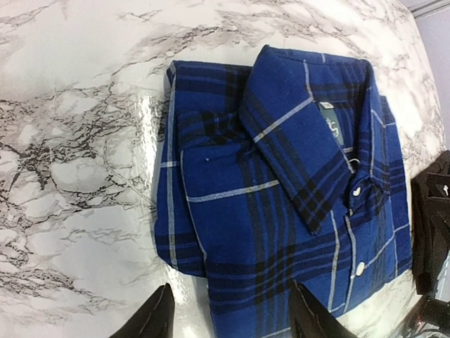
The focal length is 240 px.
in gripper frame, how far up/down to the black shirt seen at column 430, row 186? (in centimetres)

6.3 down

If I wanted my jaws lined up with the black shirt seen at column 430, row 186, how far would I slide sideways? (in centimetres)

34.9 right

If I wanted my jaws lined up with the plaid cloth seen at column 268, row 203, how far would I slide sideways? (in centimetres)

2.2 right

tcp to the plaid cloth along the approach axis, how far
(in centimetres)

5.9

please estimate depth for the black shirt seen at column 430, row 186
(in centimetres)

31.0

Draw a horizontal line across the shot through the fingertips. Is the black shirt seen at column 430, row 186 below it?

no

